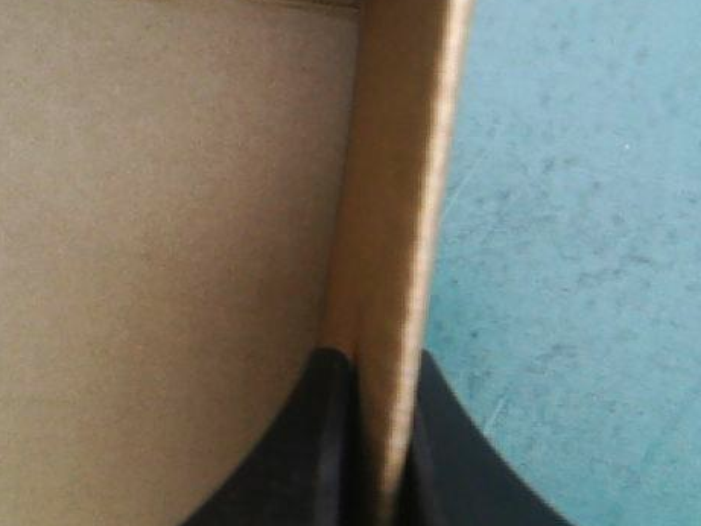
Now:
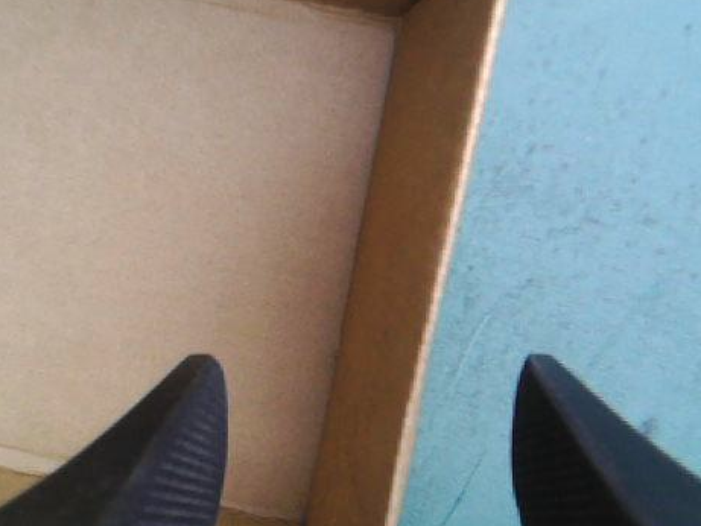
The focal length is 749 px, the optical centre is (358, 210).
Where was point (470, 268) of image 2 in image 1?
[473, 335]
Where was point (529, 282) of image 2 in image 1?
[557, 348]
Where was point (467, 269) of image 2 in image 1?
[469, 337]
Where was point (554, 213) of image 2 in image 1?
[585, 252]
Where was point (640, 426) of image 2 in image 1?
out of view
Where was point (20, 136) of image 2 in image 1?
out of view
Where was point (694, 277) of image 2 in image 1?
out of view
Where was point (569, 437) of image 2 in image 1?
on the gripper
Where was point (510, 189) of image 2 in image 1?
[522, 222]
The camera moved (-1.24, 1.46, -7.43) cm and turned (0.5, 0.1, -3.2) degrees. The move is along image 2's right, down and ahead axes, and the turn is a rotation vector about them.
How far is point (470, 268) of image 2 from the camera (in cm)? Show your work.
In image 1: (473, 335)
Lens distortion: small
Corrected for the turn = (473, 335) rotated by (-0.5, -0.1, 3.2) degrees = (464, 348)
Disparity in y = 348 - 268 = 80 px
Pixels from centre = 348 - 210 = 138 px
Depth = (focal length * move down - pixels from centre * move ahead) / disparity = (749 * 1.46 - 138 * (-7.43)) / 80 = (1093.54 - (-1025.34)) / 80 = 2118.88 / 80 = 26.5 cm
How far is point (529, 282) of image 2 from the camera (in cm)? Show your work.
In image 1: (557, 348)
Lens distortion: small
Corrected for the turn = (557, 348) rotated by (-0.5, -0.1, 3.2) degrees = (548, 366)
Disparity in y = 366 - 282 = 84 px
Pixels from centre = 366 - 210 = 156 px
Depth = (focal length * move down - pixels from centre * move ahead) / disparity = (749 * 1.46 - 156 * (-7.43)) / 84 = (1093.54 - (-1159.08)) / 84 = 2252.62 / 84 = 26.8 cm
